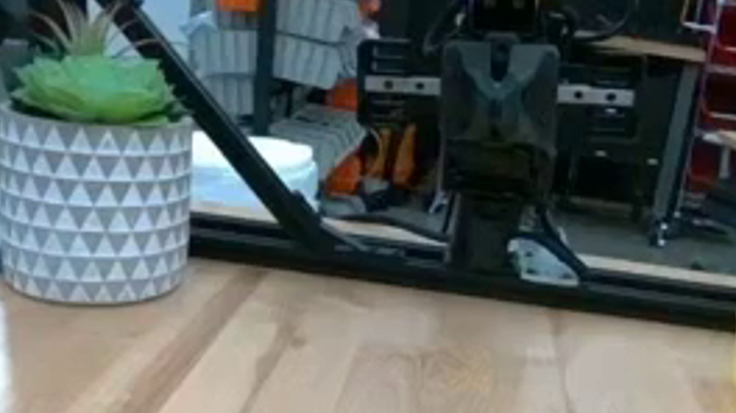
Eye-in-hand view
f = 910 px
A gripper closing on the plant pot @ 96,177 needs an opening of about 0.12m.
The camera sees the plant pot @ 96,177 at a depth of 0.59m.
